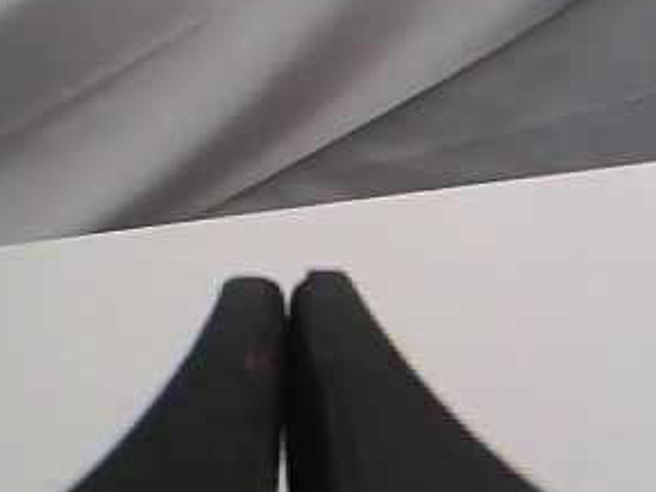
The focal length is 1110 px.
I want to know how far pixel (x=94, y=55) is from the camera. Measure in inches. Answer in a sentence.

From the lens, pixel (x=94, y=55) is about 46.4 in away.

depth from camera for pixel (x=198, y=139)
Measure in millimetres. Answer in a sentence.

In camera coordinates, pixel (x=198, y=139) has a depth of 1224 mm.

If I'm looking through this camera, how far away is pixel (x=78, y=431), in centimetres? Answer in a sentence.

The distance from the camera to pixel (x=78, y=431) is 54.9 cm.

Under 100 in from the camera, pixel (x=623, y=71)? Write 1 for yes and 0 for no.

1

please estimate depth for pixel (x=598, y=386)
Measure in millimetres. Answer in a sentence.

The distance between the lens and pixel (x=598, y=386) is 501 mm.

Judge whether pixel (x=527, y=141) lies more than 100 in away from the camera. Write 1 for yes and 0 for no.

0

